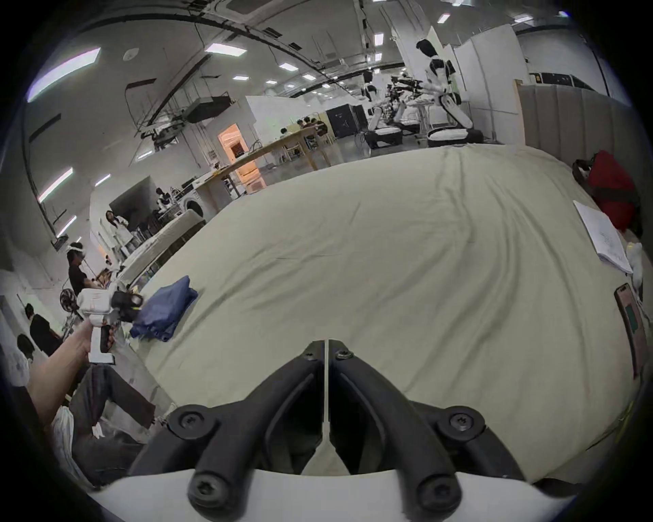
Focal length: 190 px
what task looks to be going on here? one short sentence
Someone seems to be using hand-held grippers to handle or tidy items on a bed.
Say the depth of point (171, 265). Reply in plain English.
I'd say 0.798 m.
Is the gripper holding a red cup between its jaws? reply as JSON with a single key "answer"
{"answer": "no"}
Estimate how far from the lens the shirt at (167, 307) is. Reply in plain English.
It's 0.375 m away.
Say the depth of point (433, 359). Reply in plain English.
Approximately 0.165 m.
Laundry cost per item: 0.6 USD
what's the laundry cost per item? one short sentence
The laundry cost is 0.6 USD per item.
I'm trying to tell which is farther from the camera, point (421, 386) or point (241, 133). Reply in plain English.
It's point (241, 133).
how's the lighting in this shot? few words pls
Bright, even indoor lighting
